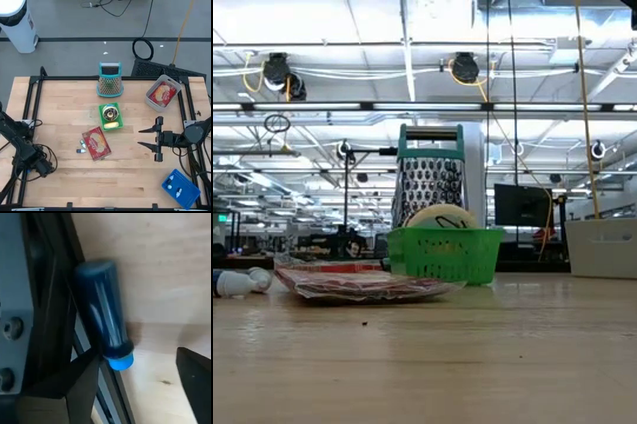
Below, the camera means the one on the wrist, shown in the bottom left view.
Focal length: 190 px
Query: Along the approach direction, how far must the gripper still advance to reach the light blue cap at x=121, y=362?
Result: 0.3 in.
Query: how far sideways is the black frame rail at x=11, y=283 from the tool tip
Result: 2.0 in left.
